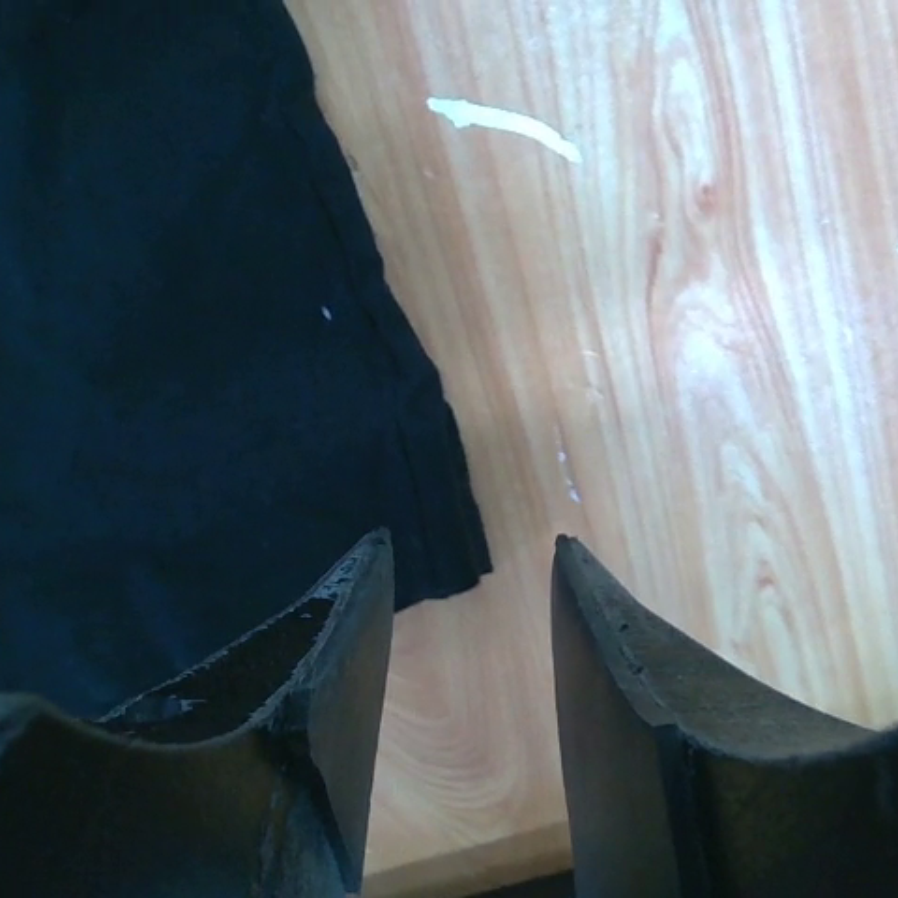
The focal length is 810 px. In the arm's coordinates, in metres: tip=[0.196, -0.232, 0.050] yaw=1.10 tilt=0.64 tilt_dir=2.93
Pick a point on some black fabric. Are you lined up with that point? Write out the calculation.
Black fabric: pixel (49, 354)
Going straight down, the gripper lands at: (507, 482)
Offset right in the picture ≈ -0.104 m
Offset up in the picture ≈ 0.029 m
Picture right, in the arm's axes = (cos(yaw), sin(yaw)) = (cos(1.10), sin(1.10)) = (0.454, 0.891)
Picture up, in the arm's axes = (-sin(yaw), cos(yaw)) = (-0.891, 0.454)
Move = offset right · picture right + offset up · picture up = -0.104 · (0.454, 0.891) + 0.029 · (-0.891, 0.454) = (-0.073, -0.079) m
Target = tip + move = (0.196, -0.232) + (-0.073, -0.079) = (0.123, -0.311) m
Distance to move = √((-0.073)² + (-0.079)²) = 0.108 m
Lined up (within 0.02 m)? 0.108 ≥ 0.02, so no
